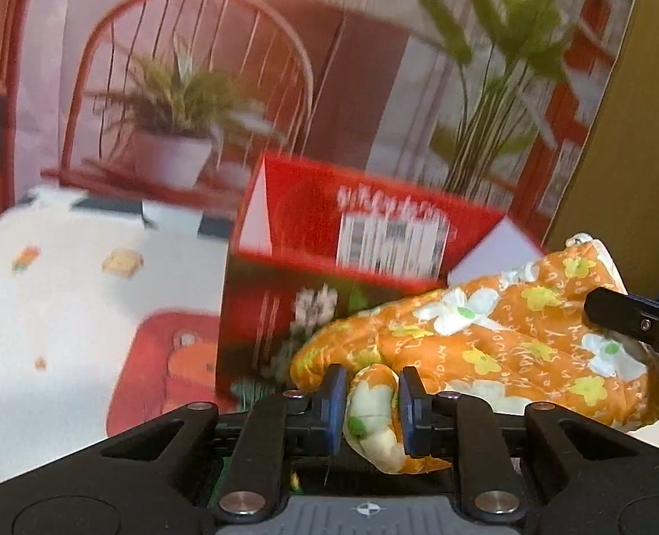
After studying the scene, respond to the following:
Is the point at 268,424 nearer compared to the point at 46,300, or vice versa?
the point at 268,424

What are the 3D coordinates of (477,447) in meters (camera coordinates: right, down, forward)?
(0.028, 0.035, 0.074)

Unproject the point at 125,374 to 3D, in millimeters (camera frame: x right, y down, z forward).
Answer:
(-162, 83, 307)

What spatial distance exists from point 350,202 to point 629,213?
58.6cm

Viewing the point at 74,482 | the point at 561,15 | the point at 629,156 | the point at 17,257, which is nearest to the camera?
the point at 74,482

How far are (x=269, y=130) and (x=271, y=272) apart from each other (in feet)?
1.50

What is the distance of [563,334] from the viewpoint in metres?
0.19

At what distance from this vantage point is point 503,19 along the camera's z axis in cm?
58.2

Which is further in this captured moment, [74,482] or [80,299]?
[80,299]

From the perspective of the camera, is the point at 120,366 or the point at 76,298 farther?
the point at 76,298

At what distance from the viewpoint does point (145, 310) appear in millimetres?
379

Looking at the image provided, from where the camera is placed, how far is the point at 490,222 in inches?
19.69

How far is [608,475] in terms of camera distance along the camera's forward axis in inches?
2.21

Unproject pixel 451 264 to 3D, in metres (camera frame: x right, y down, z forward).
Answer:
(0.151, -0.004, 0.522)

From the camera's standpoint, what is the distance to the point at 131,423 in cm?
27.0

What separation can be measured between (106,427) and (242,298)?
0.14 metres

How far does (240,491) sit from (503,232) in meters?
0.48

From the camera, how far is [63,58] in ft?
1.82

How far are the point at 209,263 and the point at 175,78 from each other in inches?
13.16

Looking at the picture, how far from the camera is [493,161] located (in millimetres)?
708

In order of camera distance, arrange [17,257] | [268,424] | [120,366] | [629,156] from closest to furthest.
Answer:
[268,424] → [120,366] → [17,257] → [629,156]

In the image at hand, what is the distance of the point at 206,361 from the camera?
34.6 cm

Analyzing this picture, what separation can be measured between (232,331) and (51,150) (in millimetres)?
605
